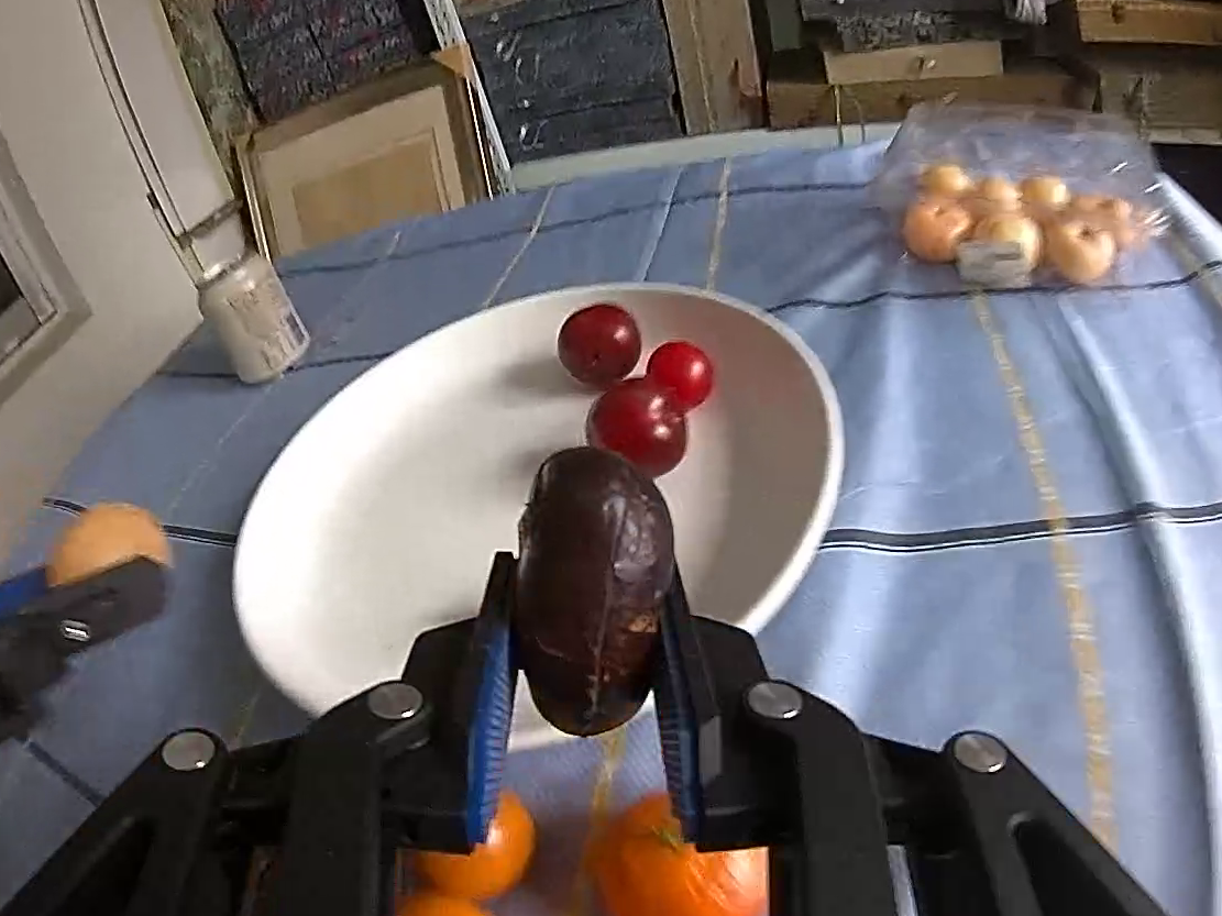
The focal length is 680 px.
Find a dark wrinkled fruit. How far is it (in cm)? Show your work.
Location: (593, 533)
Endpoints: (515, 586), (663, 597)
Size in pixels = √((663 − 515)² + (597 − 586)²) = 148 px
Physical size ≈ 2.3 cm
Depth = focal length × physical size / size in pixels = 680 × 2.3 / 148 = 10.6 cm
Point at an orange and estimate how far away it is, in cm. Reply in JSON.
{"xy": [667, 891], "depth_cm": 12.8}
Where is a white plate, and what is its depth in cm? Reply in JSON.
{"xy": [380, 518], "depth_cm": 30.5}
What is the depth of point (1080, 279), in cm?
29.1
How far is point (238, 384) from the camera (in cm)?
48.1
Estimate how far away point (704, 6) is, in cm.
108.4
